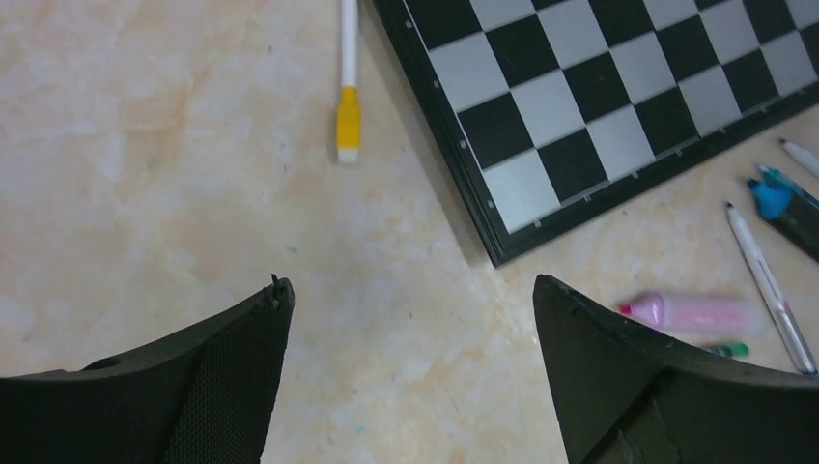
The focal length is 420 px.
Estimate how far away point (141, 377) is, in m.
0.07
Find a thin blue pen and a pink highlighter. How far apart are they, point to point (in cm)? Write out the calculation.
Thin blue pen: pixel (775, 178), depth ≈ 28.1 cm
Pink highlighter: pixel (706, 314), depth ≈ 26.1 cm
Difference in the image plane ≈ 10.8 cm
Depth difference = 28.1 - 26.1 = 2.0 cm
Total distance = √(difference in the image plane² + depth difference²) = √(10.8² + 2.0²) = 11.0 cm
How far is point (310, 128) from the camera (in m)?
0.23
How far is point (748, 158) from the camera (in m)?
0.29
